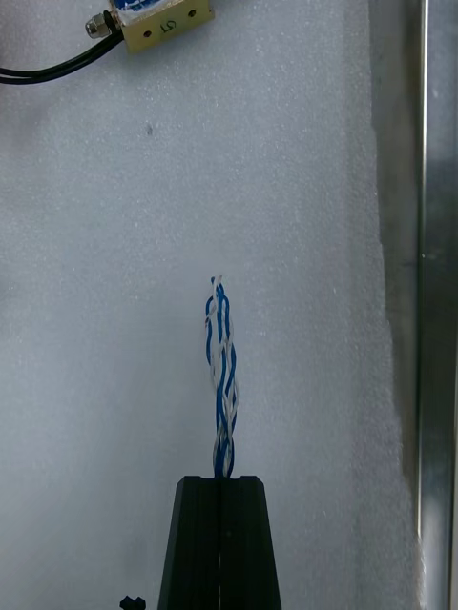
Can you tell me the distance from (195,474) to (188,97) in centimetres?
13.6

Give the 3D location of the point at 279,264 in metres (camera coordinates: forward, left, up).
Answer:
(0.132, -0.020, 0.014)

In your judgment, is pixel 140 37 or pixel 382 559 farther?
pixel 382 559

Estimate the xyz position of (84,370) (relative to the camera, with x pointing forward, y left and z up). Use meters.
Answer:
(0.139, 0.051, -0.024)

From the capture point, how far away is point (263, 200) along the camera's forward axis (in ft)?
0.425

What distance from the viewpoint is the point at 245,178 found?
0.423 feet

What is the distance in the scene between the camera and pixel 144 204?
5.16 inches

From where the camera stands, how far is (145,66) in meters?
0.125

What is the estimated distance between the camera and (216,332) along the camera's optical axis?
136 millimetres

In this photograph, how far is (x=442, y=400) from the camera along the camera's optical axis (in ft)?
0.449

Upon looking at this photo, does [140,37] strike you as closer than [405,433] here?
Yes

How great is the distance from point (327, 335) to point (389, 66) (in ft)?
0.302

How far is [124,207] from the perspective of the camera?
0.131 metres

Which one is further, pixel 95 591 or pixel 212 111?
pixel 95 591

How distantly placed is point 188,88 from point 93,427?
4.96 inches

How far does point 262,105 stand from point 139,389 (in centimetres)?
10.9

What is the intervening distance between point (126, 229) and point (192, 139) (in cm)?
3.8

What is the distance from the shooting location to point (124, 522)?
14.6 cm

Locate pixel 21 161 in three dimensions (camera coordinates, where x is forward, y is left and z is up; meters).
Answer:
(0.130, 0.070, 0.050)

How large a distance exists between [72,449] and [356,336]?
0.114 m

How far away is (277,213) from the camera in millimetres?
130
